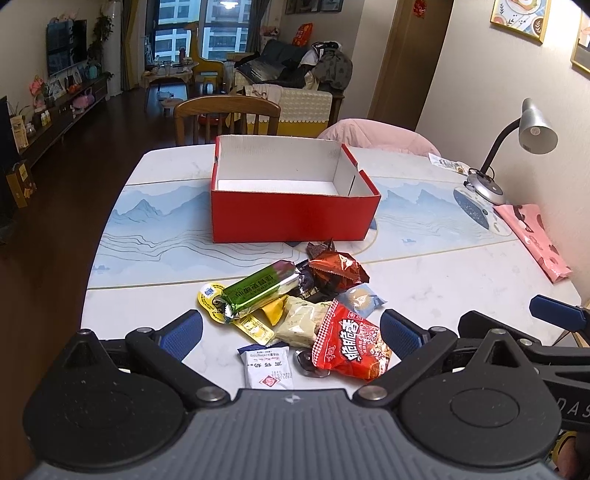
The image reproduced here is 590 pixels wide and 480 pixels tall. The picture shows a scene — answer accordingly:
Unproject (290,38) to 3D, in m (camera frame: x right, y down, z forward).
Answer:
(-0.016, -3.013, 3.177)

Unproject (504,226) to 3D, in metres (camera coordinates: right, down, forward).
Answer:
(0.677, -0.061, 0.685)

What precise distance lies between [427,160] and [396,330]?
0.979 metres

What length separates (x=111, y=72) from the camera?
3081 millimetres

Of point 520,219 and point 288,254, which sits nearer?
point 288,254

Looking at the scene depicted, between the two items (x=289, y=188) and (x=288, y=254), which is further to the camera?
(x=289, y=188)

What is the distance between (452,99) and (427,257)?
107.2 centimetres

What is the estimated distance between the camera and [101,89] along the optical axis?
290.0 cm

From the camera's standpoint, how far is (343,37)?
1912 mm

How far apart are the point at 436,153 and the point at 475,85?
1.539ft

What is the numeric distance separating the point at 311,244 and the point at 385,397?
0.418 meters

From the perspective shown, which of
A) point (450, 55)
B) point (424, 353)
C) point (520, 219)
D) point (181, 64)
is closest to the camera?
point (424, 353)

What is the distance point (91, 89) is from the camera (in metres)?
2.584

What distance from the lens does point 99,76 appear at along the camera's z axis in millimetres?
2813

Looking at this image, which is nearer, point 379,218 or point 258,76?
point 379,218

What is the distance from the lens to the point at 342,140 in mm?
1011

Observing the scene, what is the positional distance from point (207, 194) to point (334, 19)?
258.3cm

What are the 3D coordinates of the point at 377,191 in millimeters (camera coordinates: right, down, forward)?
(147, -95, 456)

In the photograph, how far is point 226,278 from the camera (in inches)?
16.14

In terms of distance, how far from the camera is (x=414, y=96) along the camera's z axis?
2.269 m

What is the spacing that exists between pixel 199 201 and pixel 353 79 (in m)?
2.120

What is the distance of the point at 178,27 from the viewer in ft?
10.880

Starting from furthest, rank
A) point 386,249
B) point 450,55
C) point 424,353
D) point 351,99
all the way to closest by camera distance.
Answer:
1. point 351,99
2. point 450,55
3. point 386,249
4. point 424,353
